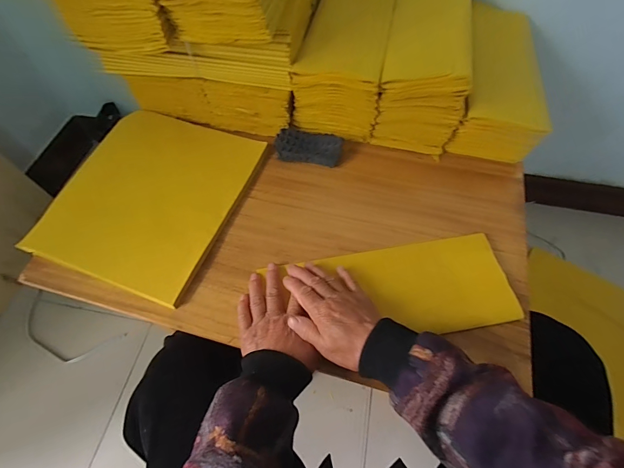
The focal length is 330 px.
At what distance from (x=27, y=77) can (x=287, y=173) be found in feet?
3.138

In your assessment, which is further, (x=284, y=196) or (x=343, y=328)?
(x=284, y=196)

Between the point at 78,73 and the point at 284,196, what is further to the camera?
the point at 78,73

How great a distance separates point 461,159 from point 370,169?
0.150 m

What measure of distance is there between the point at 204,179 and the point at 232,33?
0.208 metres

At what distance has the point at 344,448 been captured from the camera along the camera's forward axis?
2.409 feet

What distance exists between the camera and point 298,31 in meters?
0.491

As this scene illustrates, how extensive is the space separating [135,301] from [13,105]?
2.962ft

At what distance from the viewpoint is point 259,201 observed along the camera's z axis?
0.513 metres

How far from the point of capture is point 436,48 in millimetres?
480

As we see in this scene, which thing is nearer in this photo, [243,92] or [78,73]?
[243,92]

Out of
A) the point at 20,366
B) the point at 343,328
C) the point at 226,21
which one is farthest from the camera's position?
the point at 20,366

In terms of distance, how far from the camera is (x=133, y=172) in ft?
1.712

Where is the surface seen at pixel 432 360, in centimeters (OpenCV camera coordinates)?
(10.9, 11.4, 29.7)

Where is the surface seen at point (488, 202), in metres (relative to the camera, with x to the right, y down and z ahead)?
(0.266, -0.048, 0.499)

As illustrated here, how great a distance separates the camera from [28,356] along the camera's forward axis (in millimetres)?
917

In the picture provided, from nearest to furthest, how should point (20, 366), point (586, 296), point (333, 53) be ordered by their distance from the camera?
1. point (333, 53)
2. point (586, 296)
3. point (20, 366)

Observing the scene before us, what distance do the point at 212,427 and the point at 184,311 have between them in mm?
164

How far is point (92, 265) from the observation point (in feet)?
1.495

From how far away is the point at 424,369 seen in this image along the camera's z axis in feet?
0.960

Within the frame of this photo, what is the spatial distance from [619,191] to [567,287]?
463mm

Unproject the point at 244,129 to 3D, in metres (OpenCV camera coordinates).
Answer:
(-0.121, -0.185, 0.587)

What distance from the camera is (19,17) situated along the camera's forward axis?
0.913 metres
